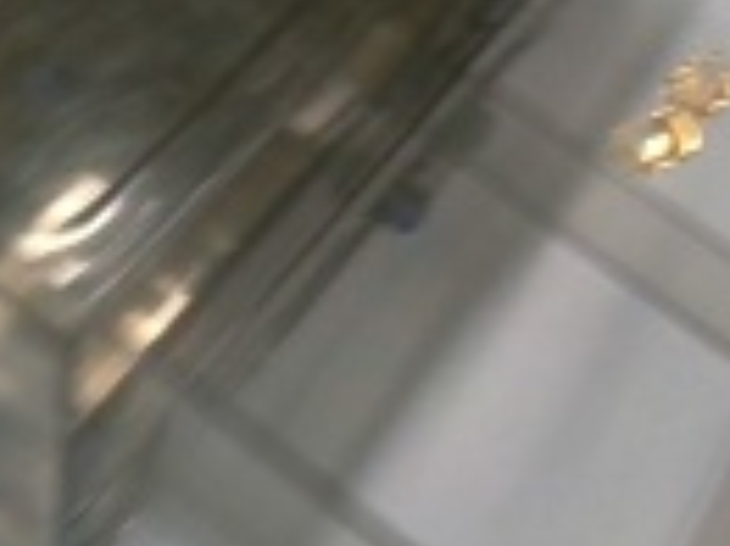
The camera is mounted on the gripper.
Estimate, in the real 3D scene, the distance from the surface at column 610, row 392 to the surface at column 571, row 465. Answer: It comes to 2.0 centimetres.
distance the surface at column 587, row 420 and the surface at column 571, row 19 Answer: The distance is about 11.1 centimetres.
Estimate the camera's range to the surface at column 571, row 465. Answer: Looks like 25.6 centimetres.
